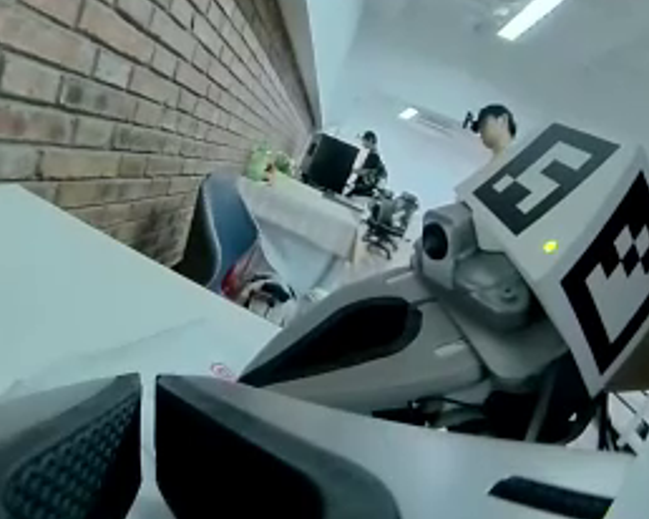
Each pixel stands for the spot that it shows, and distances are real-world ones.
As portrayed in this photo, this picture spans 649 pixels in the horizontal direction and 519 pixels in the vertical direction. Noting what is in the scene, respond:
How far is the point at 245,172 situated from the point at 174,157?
1.007 metres

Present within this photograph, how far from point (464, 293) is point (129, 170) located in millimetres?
751

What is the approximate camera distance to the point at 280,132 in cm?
251.6

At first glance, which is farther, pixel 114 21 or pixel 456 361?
pixel 114 21

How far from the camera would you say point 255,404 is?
3.75 inches

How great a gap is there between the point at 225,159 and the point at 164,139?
0.643 m

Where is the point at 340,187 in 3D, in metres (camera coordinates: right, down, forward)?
(0.161, -0.633, 3.559)

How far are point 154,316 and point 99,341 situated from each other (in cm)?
7.6

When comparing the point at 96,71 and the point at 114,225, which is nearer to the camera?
the point at 96,71

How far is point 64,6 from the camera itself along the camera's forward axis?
34.9 centimetres

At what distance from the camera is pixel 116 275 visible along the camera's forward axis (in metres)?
0.354

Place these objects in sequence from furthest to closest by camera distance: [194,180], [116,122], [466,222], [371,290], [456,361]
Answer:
[194,180] > [116,122] > [371,290] > [466,222] > [456,361]

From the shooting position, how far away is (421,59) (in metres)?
4.362

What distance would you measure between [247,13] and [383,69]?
12.369 feet

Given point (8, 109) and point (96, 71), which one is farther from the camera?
point (96, 71)

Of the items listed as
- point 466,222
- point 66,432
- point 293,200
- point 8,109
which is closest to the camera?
point 66,432

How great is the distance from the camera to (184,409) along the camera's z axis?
0.303 ft

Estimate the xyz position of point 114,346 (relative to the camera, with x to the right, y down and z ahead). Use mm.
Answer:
(-153, 73, 261)

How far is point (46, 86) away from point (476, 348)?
1.795 ft

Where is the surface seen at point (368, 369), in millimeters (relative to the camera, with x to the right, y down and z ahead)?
(19, 45, 169)

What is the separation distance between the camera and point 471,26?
3.838 meters

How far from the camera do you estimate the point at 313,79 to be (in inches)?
91.93

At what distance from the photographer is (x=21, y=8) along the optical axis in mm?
283
